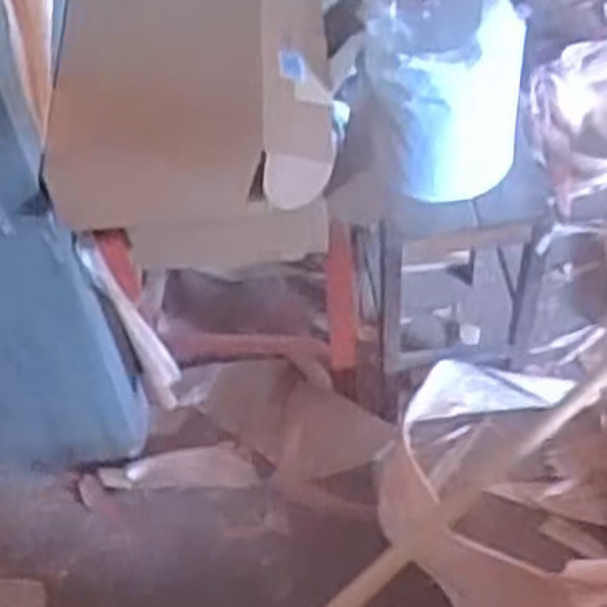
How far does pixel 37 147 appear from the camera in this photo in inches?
47.04

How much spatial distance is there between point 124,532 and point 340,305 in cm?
55.3

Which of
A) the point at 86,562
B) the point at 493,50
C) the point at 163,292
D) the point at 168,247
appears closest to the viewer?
the point at 168,247

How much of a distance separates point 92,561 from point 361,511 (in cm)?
41.7

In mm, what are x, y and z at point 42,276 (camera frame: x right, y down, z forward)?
(-323, -32, 1322)

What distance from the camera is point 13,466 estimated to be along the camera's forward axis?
5.354 ft

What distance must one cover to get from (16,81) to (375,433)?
2.701ft

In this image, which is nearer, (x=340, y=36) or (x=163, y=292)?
(x=340, y=36)

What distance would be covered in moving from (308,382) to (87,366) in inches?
14.93

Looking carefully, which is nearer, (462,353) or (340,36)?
(340,36)

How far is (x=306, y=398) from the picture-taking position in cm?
170.2

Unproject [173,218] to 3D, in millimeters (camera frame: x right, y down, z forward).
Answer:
(-148, -96, 1217)

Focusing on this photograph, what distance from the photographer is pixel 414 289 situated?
1.860m

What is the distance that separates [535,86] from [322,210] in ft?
3.575

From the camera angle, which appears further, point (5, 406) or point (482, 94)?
point (5, 406)

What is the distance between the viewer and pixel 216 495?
1585mm

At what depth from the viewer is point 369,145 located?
131.6 centimetres

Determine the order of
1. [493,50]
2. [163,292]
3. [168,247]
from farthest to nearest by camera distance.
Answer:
[163,292], [493,50], [168,247]

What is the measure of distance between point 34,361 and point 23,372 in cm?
3.1

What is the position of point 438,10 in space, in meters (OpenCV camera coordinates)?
(0.178, -0.380, 1.411)

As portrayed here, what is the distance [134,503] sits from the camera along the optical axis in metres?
1.575

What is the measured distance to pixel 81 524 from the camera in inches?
61.91

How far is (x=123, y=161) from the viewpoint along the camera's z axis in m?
1.208
